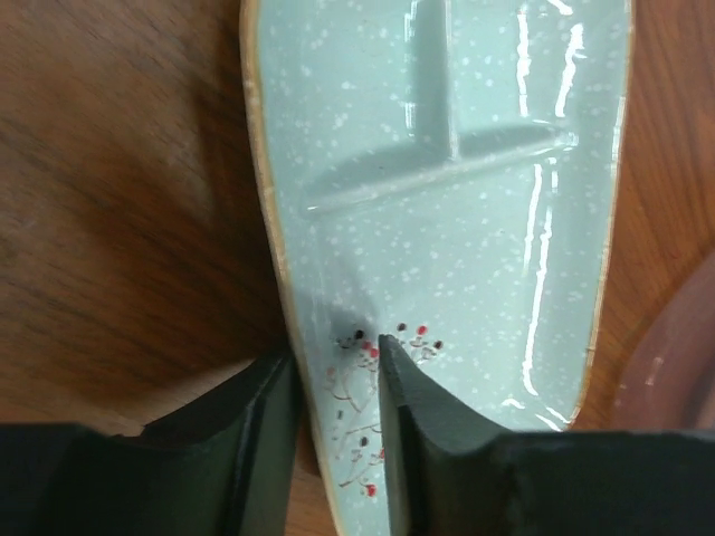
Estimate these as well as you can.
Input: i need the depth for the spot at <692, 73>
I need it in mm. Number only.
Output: 215
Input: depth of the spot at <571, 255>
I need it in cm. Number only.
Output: 18.1
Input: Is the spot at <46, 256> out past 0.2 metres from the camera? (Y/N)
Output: N
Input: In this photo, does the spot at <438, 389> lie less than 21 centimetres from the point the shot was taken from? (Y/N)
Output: Y
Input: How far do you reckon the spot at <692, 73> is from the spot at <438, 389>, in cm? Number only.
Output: 22.7
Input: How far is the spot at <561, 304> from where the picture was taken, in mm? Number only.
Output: 189
